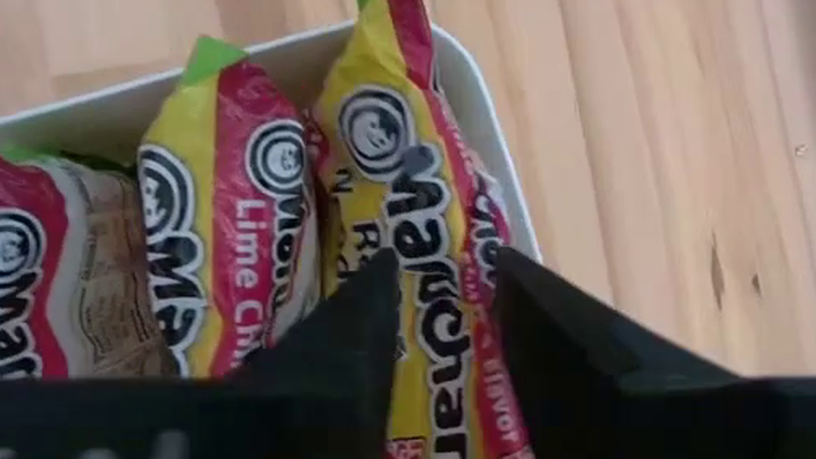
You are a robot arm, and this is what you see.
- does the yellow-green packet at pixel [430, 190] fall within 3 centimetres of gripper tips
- yes
